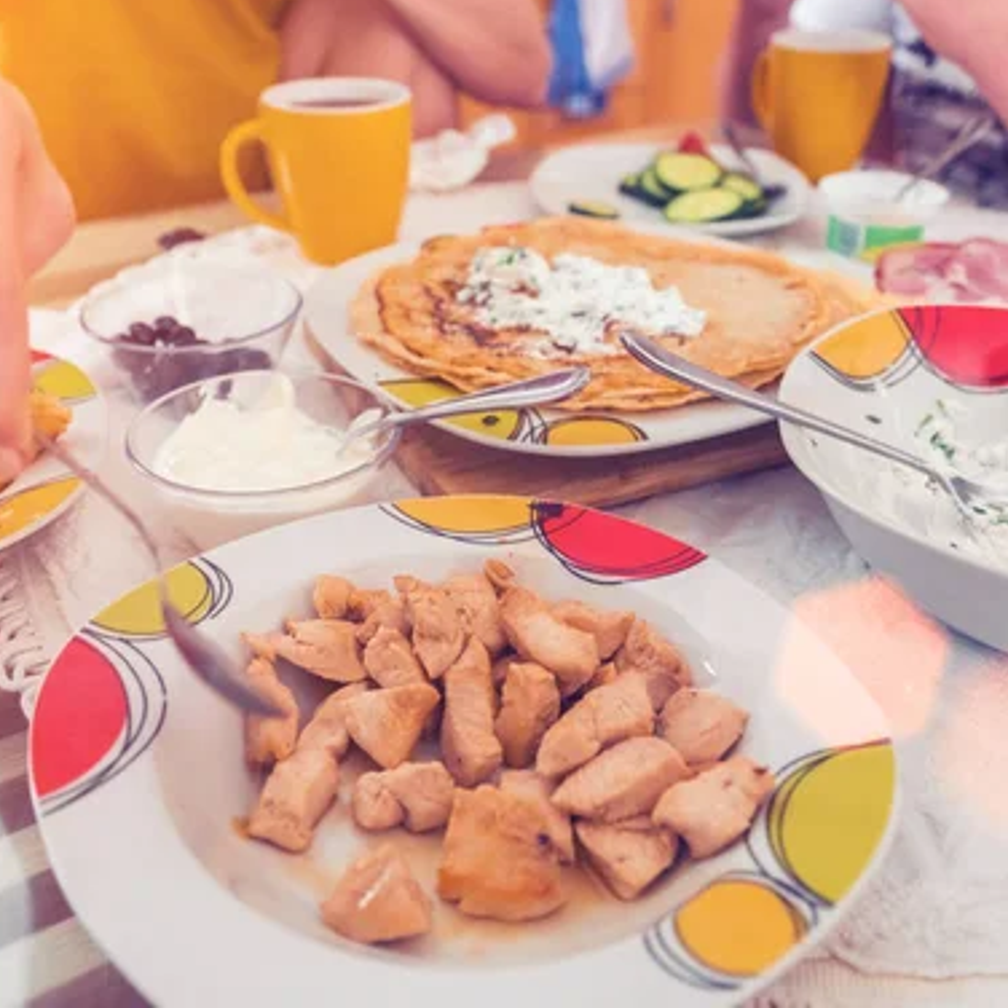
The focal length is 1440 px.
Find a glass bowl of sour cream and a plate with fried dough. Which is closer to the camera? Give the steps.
Glass bowl of sour cream: pixel (261, 451), depth ≈ 54.7 cm
Plate with fried dough: pixel (505, 341), depth ≈ 62.9 cm
Compare the depths: 54.7 < 62.9
Answer: glass bowl of sour cream
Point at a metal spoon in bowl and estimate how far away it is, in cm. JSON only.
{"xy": [805, 419], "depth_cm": 51.4}
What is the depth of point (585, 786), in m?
0.415
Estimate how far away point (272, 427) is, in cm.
56.0
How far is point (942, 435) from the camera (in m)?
0.552
